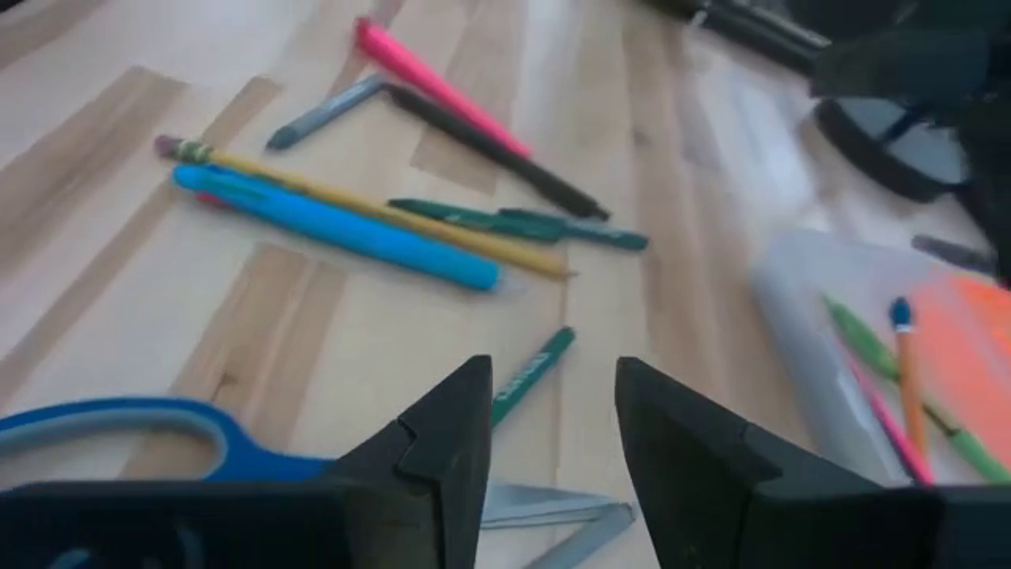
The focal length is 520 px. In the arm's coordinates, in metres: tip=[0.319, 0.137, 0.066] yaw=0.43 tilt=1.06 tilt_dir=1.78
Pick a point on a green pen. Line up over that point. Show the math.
Green pen: pixel (531, 367)
Going straight down, the gripper lands at: (444, 490)
Error right in the picture: about 0.031 m
Error up in the picture: about 0.051 m
Picture right, in the arm's axes = (cos(yaw), sin(yaw)) = (cos(0.43), sin(0.43)) = (0.909, 0.417)
Picture up, in the arm's axes = (-sin(yaw), cos(yaw)) = (-0.417, 0.909)
Move = error right * picture right + error up * picture up = 0.031 * (0.909, 0.417) + 0.051 * (-0.417, 0.909) = (0.007, 0.059) m
Goal = tip + move = (0.319, 0.137) + (0.007, 0.059) = (0.326, 0.196) m
Length of the move = sqrt(0.007^2 + 0.059^2) = 0.059 m
Already lined up (within 0.02 m)? 0.059 >= 0.02, so no
